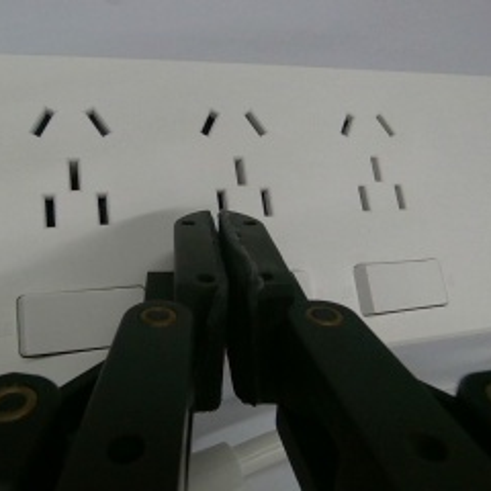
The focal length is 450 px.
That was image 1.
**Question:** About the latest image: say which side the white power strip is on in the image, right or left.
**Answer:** Left

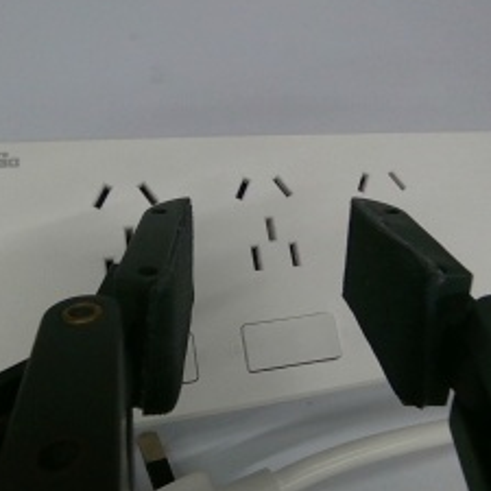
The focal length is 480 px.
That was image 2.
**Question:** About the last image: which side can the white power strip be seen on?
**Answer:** Left

